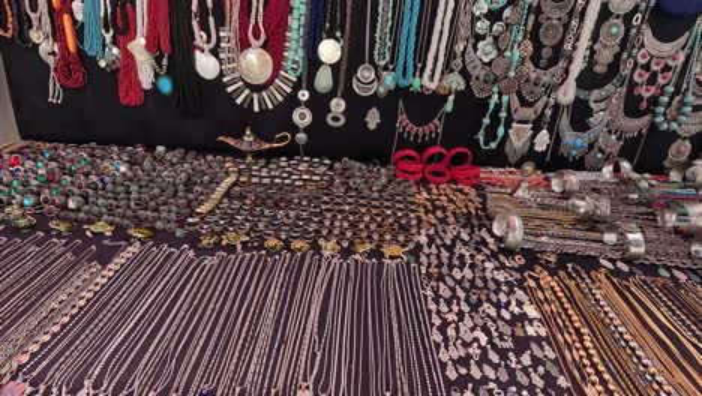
Camera-to-hanging necklace at <686, 87> range?
=> 97.1 cm.
